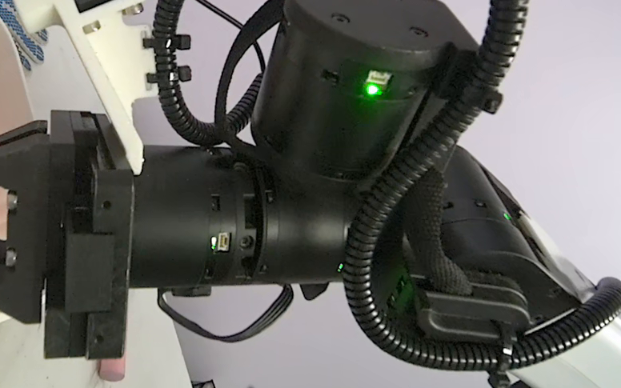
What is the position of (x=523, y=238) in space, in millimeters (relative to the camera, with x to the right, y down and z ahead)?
(85, 15, 268)

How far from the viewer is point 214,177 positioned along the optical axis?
0.707 ft

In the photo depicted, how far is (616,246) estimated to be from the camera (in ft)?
2.570

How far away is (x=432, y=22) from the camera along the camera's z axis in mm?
209

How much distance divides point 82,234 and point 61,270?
0.089ft

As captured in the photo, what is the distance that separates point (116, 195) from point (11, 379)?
1.094ft

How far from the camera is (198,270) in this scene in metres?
0.214

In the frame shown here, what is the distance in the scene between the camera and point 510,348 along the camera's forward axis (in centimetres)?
25.6

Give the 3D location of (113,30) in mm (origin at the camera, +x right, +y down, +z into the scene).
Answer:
(-69, -53, 174)

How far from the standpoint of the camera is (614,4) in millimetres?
759

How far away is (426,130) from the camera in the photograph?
0.204m

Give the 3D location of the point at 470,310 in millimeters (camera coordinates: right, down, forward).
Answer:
(57, 40, 241)

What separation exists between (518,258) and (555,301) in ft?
0.104

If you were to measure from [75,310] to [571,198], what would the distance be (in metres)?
0.722

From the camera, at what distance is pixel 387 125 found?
199mm

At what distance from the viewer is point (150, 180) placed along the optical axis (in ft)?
0.665

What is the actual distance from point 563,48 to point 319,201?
64.7cm
